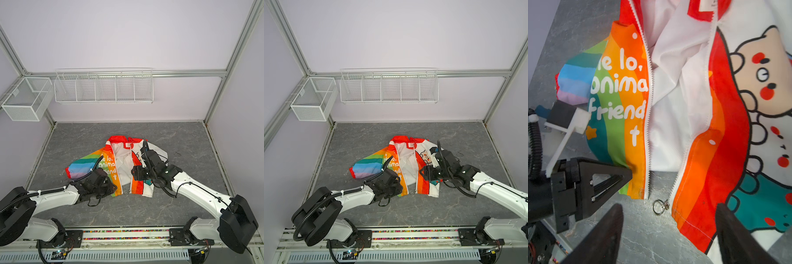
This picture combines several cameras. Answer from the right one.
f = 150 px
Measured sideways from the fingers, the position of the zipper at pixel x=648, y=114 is 3.2 cm to the left.
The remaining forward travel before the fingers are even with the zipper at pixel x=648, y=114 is 17.0 cm.
